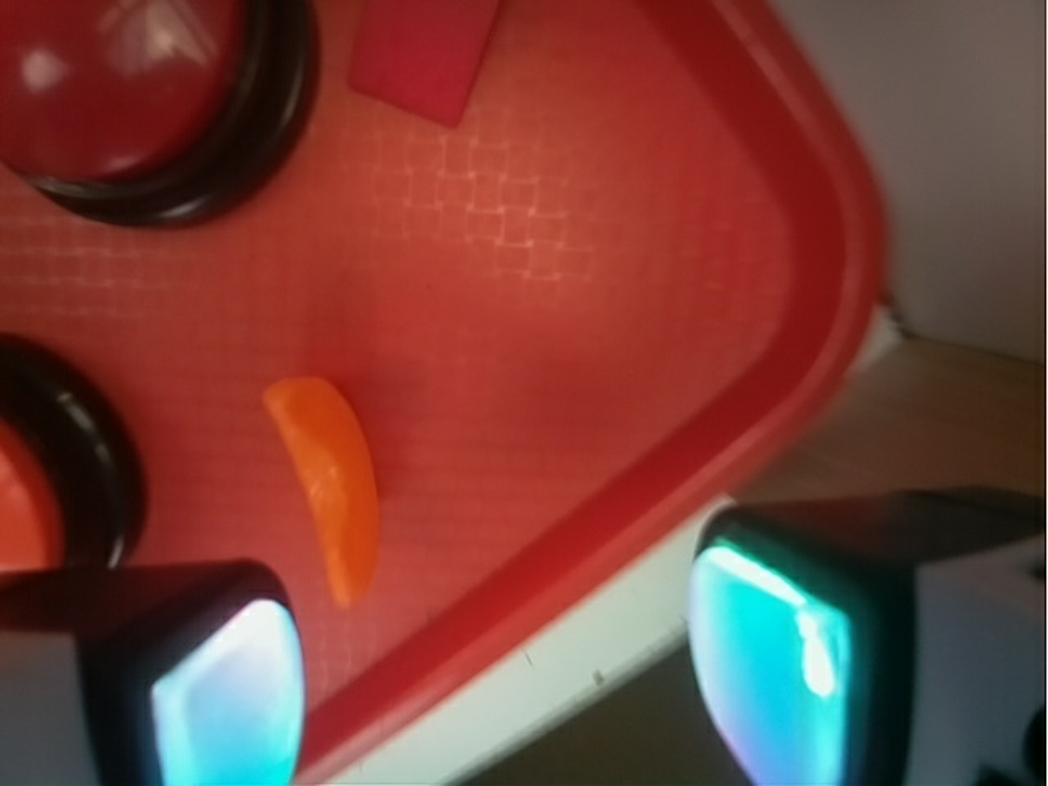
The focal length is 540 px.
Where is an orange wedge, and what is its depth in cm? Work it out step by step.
Position in the image: (328, 483)
Opposite edges: (299, 377), (371, 581)
Span in the image = √((371 - 299)² + (581 - 377)²) = 216 px
Real span ≈ 5.7 cm
Depth = focal length × real span / span in the image = 540 × 5.7 / 216 = 14.2 cm
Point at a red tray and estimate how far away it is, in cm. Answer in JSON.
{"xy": [688, 279], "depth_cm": 15.4}
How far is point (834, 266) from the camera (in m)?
0.146
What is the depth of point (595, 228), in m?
0.148
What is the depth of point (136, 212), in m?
0.126
